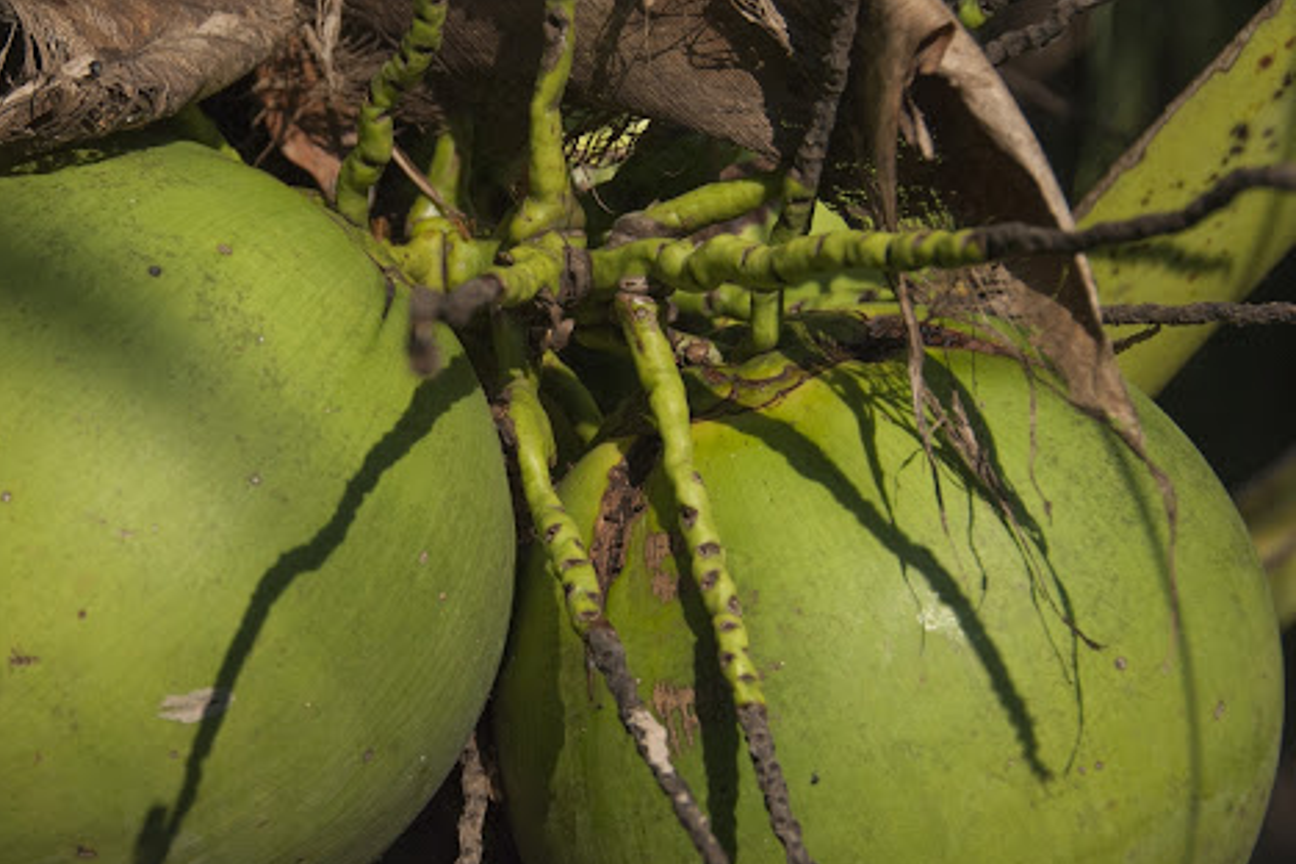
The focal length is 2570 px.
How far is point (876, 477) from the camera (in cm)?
60.3
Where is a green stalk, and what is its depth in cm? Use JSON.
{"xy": [541, 477], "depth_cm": 61.6}
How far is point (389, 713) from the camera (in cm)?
58.2
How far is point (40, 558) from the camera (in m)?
0.54
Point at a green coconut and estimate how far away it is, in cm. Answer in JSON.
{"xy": [81, 574], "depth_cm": 54.4}
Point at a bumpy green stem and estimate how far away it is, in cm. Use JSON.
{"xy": [785, 258], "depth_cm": 57.0}
